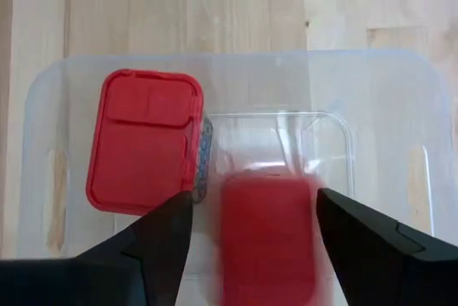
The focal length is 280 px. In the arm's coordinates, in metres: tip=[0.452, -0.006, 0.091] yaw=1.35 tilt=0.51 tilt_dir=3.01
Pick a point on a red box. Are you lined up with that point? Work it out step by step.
Red box: at (270, 234)
Where the gripper would land: (251, 199)
Offset right in the picture ≈ 0.008 m
Offset up in the picture ≈ -0.013 m
Picture right, in the arm's axes = (cos(yaw), sin(yaw)) = (cos(1.35), sin(1.35)) = (0.219, 0.976)
Picture up, in the arm's axes = (-sin(yaw), cos(yaw)) = (-0.976, 0.219)
Move = offset right × picture right + offset up × picture up = 0.008 × (0.219, 0.976) + (-0.013) × (-0.976, 0.219) = (0.014, 0.005) m
New position = tip + move = (0.452, -0.006) + (0.014, 0.005) = (0.466, -0.001) m
Length of the move = √(0.014² + 0.005²) = 0.015 m
Lined up (within 0.02 m)? 0.015 < 0.02, so yes
